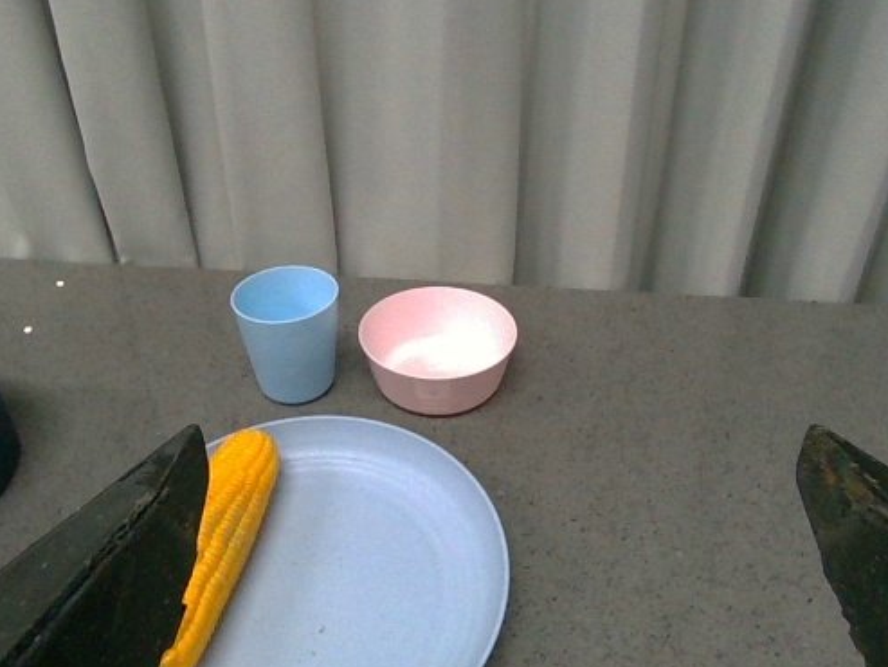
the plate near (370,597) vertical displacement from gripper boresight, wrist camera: 27.7 centimetres down
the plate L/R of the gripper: left
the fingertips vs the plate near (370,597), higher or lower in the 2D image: higher
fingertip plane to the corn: 24.0 centimetres
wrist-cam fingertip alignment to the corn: 11.8 centimetres left / 23.8 centimetres down
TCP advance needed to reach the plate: 17.7 centimetres
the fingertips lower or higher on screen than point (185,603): higher
